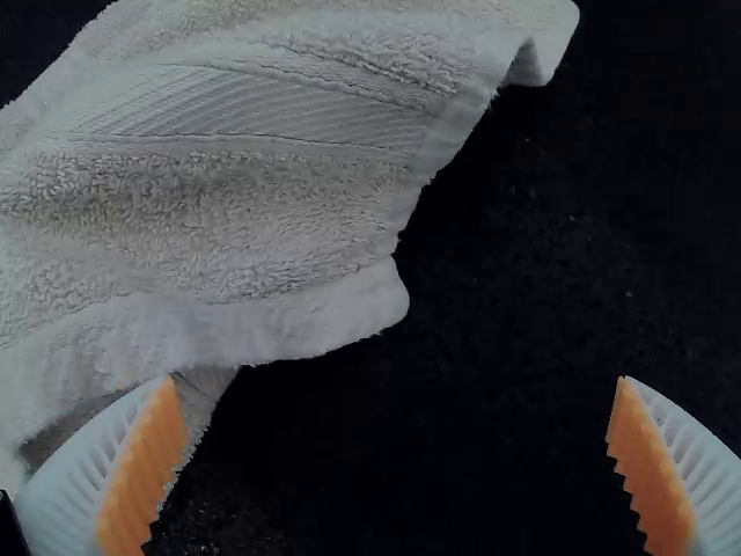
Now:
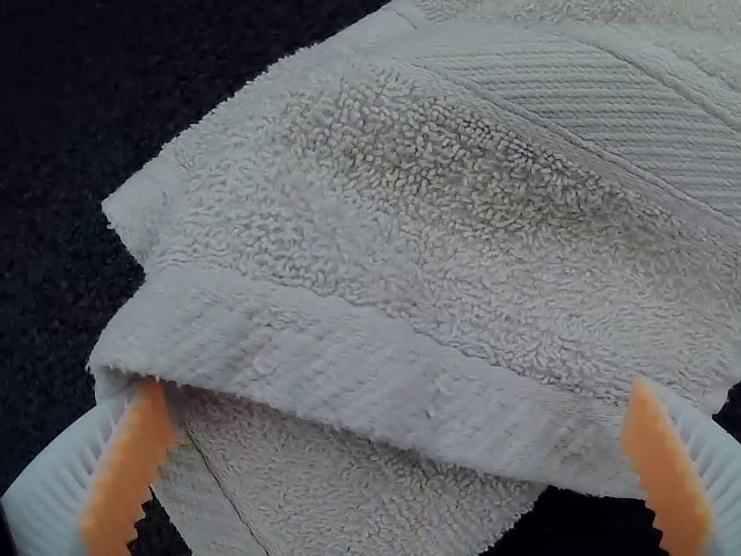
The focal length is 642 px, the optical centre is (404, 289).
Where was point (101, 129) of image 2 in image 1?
out of view
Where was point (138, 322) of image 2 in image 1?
moved
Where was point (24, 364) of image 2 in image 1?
out of view
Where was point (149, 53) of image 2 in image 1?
out of view
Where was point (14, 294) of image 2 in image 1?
out of view
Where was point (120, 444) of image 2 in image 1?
on the gripper
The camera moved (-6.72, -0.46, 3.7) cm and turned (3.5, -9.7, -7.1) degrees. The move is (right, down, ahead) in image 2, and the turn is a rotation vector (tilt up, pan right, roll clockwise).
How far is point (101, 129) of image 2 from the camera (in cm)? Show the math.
Same point in image 1: out of view, so can't triangulate
Depth ~ 16.0 cm
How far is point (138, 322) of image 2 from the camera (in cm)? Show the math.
Same point in image 1: it moved, so can't triangulate
Depth ~ 11.3 cm
